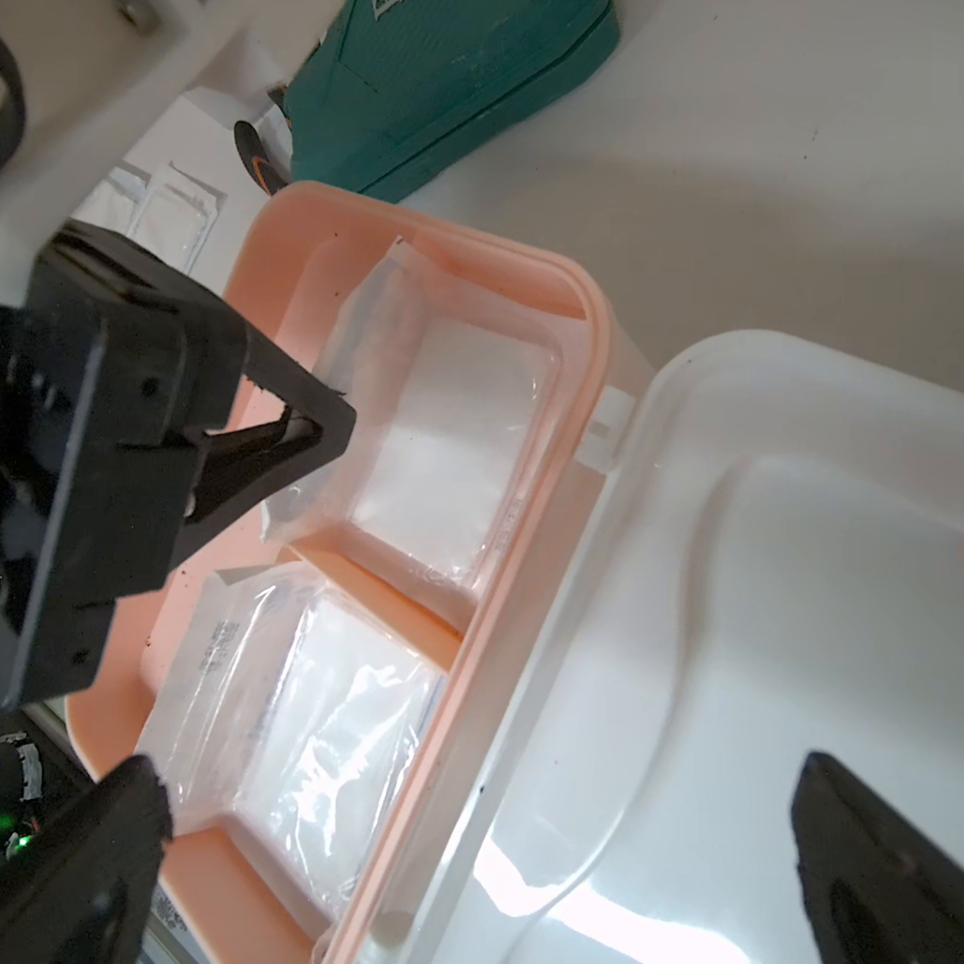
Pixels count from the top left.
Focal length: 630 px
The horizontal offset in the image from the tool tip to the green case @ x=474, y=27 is 0.1 cm to the right.
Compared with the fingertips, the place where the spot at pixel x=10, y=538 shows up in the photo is higher.
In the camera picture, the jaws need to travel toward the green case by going up.
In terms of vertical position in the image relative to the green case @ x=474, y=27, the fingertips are further down.
